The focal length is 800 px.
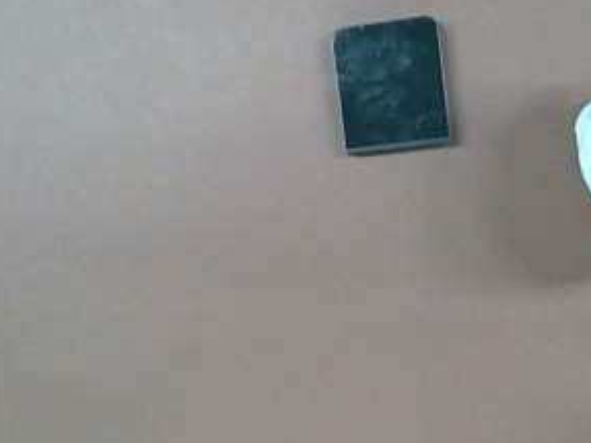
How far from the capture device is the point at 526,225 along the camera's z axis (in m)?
0.53

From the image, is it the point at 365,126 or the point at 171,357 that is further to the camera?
the point at 171,357

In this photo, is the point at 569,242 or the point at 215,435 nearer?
the point at 569,242

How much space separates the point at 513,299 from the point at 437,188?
0.308 feet

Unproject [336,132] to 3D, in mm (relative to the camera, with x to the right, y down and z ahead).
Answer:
(30, -61, 557)

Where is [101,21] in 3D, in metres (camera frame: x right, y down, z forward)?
(-0.134, -0.140, 0.585)

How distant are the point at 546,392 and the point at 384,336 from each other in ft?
0.40

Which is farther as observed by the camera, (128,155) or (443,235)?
(128,155)

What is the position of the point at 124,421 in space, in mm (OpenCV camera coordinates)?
(-127, 151, 611)

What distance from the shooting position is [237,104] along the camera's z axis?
57.0cm

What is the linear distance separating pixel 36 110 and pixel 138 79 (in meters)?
0.08

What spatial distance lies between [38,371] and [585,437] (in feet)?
1.34

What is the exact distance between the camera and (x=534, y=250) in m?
0.53

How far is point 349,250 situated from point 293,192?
5.6 cm

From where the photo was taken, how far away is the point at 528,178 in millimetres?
531

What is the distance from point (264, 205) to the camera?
57.3 cm

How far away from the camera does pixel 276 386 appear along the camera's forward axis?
58.3cm

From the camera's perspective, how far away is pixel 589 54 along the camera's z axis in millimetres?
515

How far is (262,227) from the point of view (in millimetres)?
575

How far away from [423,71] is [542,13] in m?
0.09

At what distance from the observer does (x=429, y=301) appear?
55.3 centimetres
